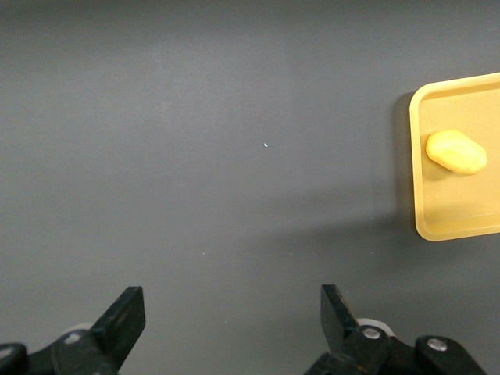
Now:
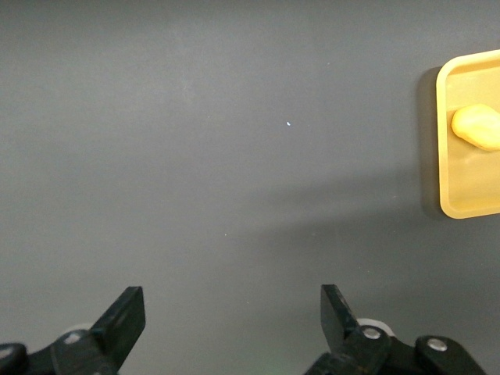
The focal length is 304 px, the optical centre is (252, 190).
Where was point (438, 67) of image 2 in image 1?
[412, 92]
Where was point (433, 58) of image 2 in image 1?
[408, 84]
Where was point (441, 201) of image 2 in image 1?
[417, 223]
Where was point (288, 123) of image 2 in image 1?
[266, 145]
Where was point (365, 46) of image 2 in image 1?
[340, 71]
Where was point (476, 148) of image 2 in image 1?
[449, 171]
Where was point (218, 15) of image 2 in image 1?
[196, 38]
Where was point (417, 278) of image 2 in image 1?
[394, 298]
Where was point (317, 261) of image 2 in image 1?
[295, 280]
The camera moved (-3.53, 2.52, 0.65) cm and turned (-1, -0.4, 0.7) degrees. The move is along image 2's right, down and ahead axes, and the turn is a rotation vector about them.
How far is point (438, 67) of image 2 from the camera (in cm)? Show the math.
Same point in image 1: (412, 92)
Lens distortion: small
Without the rotation = (412, 92) rotated by (1, 0.4, -0.7) degrees = (414, 84)
Parallax in x = 414 - 438 = -24 px
Pixels from centre = 414 - 252 = 162 px
Depth = (focal length * move right - pixels from centre * move ahead) / parallax = (304 * (-3.53) - 162 * 0.65) / (-24) = (-1073.12 - 105.3) / (-24) = -1178.42 / (-24) = 49.1 cm
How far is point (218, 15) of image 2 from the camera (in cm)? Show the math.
Same point in image 1: (196, 38)
Lens distortion: small
Without the rotation = (196, 38) rotated by (1, 0.4, -0.7) degrees = (196, 32)
Parallax in x = 196 - 218 = -22 px
Pixels from centre = 196 - 252 = -56 px
Depth = (focal length * move right - pixels from centre * move ahead) / parallax = (304 * (-3.53) - (-56) * 0.65) / (-22) = (-1073.12 - (-36.4)) / (-22) = -1036.72 / (-22) = 47.1 cm
